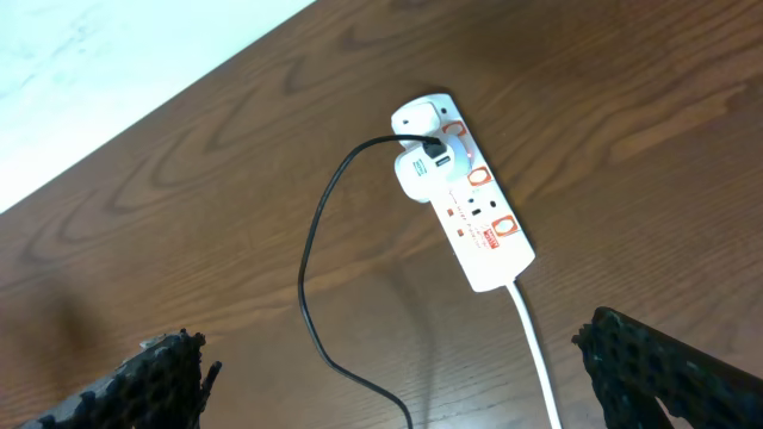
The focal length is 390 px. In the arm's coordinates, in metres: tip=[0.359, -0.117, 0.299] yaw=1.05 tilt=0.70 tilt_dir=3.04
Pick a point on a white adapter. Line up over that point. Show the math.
White adapter: pixel (448, 179)
Going straight down, the gripper lands at: (479, 306)
Error right in the picture: about -0.018 m
Error up in the picture: about 0.116 m
Picture right, in the arm's axes = (cos(yaw), sin(yaw)) = (cos(1.05), sin(1.05)) = (0.498, 0.867)
Picture up, in the arm's axes = (-sin(yaw), cos(yaw)) = (-0.867, 0.498)
Move = error right * picture right + error up * picture up = -0.018 * (0.498, 0.867) + 0.116 * (-0.867, 0.498) = (-0.110, 0.042) m
Goal = tip + move = (0.359, -0.117) + (-0.110, 0.042) = (0.249, -0.075) m
Distance to move = sqrt((-0.110)^2 + 0.042^2) = 0.118 m
Already lined up (within 0.02 m)? 0.118 >= 0.02, so no
